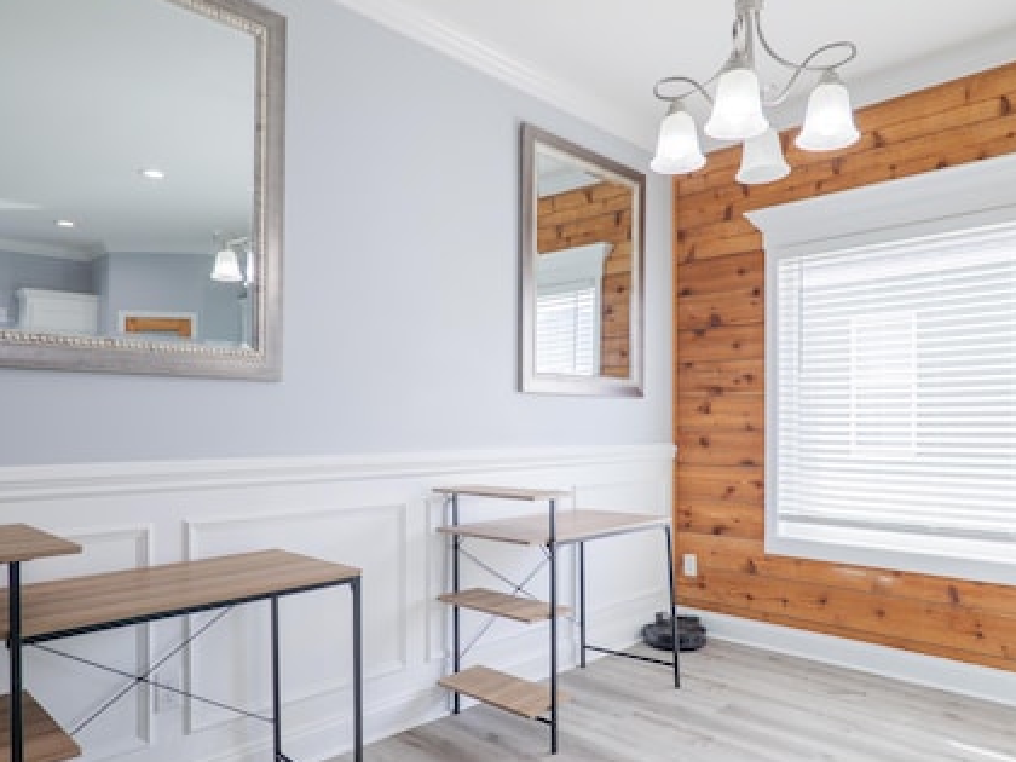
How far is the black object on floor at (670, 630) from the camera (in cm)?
375.6
